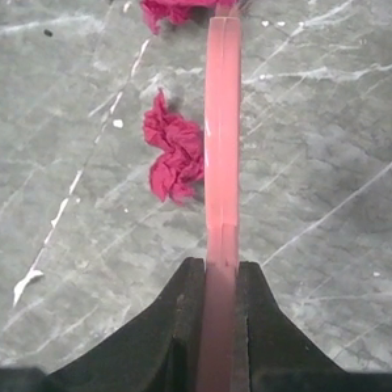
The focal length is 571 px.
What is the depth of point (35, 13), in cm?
40.9
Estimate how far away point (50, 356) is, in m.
0.406
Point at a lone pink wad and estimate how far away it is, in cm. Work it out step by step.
Pixel: (173, 148)
Endpoints: (170, 109), (180, 202)
Size in the image = sqrt((180 - 170)**2 + (202 - 109)**2) = 94 px
Physical size ~ 6.1 cm
Depth = focal length * physical size / size in the image = 571 * 6.1 / 94 = 37.1 cm
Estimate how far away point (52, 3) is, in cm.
40.7
